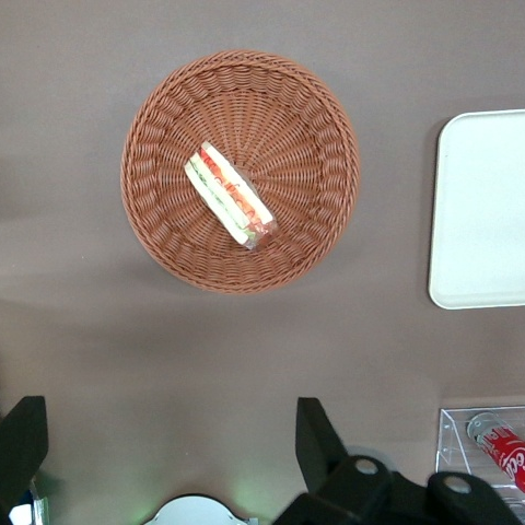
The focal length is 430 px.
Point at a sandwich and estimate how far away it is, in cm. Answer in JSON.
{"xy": [228, 195], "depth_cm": 48.8}
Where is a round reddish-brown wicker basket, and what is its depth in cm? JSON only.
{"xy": [172, 131], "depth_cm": 55.0}
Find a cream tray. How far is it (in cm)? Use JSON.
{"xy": [499, 208], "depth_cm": 57.3}
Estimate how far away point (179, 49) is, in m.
0.539
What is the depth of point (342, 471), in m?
0.103
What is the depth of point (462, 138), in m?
0.552
